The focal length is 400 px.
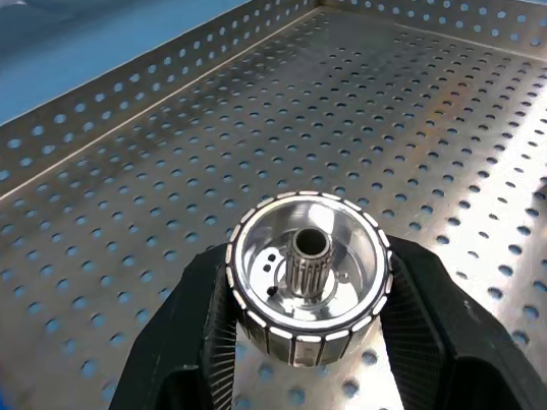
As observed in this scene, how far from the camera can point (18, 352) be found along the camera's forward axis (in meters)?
0.19

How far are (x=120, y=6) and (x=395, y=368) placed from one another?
1.626 feet

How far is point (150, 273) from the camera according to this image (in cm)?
22.0

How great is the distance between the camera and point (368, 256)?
0.294 ft

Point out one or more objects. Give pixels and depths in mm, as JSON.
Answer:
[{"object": "held roller", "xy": [309, 291], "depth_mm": 87}]

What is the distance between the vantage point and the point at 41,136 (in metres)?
0.27

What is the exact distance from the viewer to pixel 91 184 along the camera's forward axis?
26.4 cm

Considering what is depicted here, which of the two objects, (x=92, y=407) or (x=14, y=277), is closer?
(x=92, y=407)

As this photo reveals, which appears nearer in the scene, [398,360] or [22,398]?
[398,360]

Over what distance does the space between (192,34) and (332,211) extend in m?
0.29

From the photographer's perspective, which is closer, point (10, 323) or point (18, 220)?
point (10, 323)

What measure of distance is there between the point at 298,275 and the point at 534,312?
171 mm

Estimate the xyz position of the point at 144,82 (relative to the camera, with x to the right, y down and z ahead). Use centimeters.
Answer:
(-10.3, -9.7, 31.3)

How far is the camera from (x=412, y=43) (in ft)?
1.24

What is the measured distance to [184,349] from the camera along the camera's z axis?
0.212 feet

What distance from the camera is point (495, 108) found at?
1.016 ft

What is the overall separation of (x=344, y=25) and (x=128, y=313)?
0.35m

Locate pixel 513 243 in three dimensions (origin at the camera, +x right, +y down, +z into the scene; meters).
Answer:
(0.134, 0.022, 0.223)
